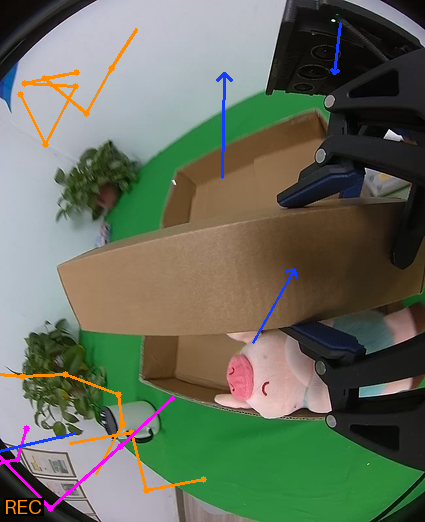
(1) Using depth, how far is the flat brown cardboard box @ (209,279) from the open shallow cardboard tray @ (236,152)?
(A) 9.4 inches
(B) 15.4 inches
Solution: (B)
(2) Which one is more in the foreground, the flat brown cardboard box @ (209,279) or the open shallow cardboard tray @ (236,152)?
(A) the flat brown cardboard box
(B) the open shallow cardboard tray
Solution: (A)
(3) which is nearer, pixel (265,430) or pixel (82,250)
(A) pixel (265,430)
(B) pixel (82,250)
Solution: (A)
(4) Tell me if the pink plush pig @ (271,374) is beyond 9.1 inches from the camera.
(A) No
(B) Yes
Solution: (A)
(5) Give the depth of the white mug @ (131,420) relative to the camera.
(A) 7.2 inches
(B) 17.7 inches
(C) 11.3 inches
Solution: (C)
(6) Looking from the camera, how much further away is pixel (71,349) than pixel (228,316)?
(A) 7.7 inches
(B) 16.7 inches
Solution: (B)
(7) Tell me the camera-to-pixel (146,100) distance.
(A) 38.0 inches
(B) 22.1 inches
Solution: (B)
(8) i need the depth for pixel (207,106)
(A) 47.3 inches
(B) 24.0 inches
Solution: (B)
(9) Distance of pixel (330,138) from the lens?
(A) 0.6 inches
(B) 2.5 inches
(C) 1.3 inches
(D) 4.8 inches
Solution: (B)
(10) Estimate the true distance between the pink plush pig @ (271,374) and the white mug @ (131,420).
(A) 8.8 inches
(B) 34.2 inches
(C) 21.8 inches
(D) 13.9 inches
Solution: (D)
